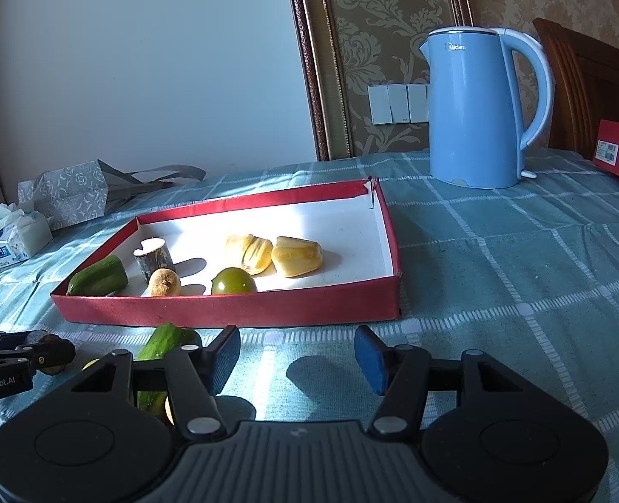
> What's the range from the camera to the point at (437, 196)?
around 38.2 centimetres
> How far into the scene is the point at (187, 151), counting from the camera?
around 74.1 centimetres
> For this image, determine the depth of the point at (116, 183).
around 56.1 centimetres
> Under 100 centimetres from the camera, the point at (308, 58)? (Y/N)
Y
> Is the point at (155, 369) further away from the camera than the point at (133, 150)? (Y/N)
N
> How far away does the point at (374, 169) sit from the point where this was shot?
around 52.3 centimetres
